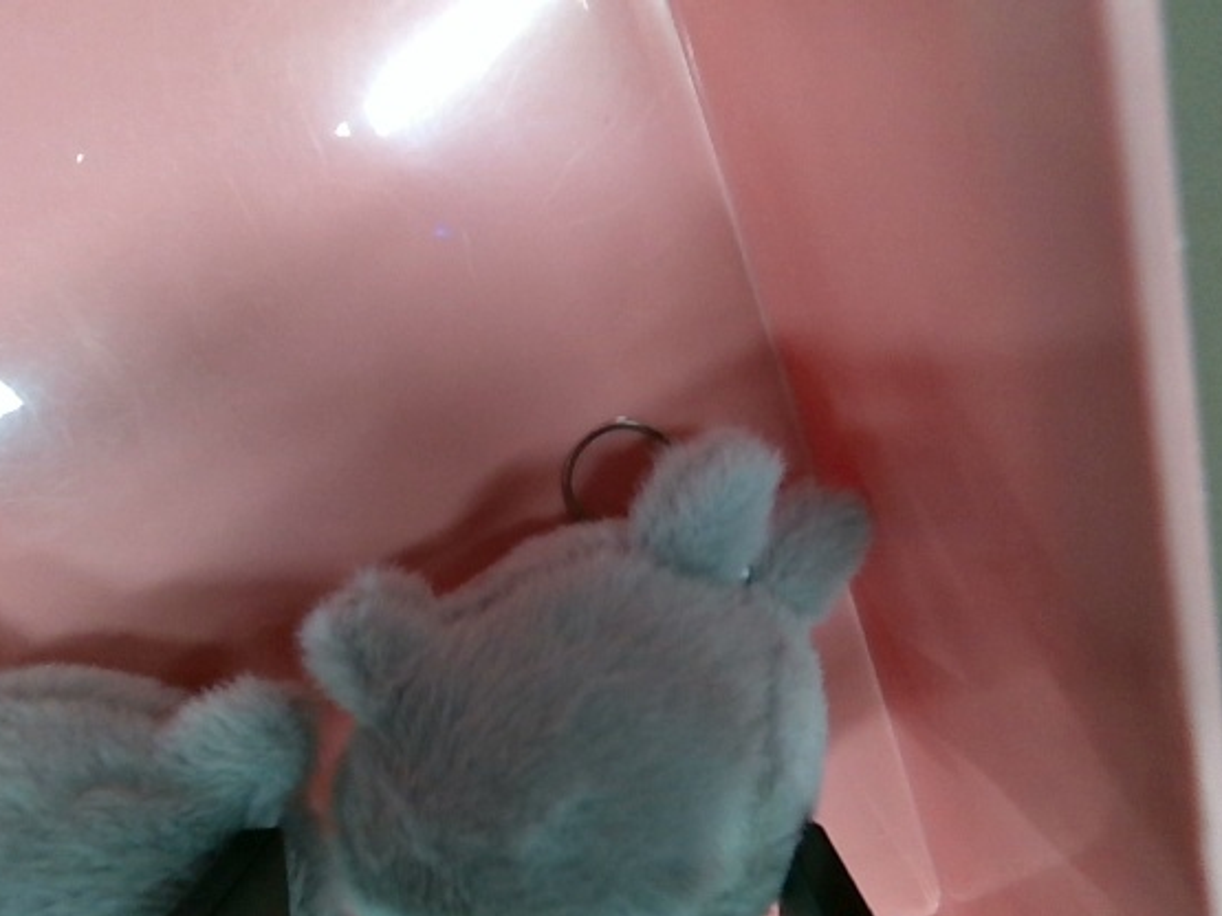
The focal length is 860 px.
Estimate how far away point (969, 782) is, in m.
0.161
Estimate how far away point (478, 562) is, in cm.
17.3
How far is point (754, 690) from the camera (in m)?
0.131
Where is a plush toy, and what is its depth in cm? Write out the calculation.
Position in the image: (575, 791)
Edges: (337, 814), (824, 720)
Size in the image = √((824 - 337)² + (814 - 720)²) = 496 px
True size ≈ 7.9 cm
Depth = focal length · true size / size in the image = 860 · 7.9 / 496 = 13.7 cm
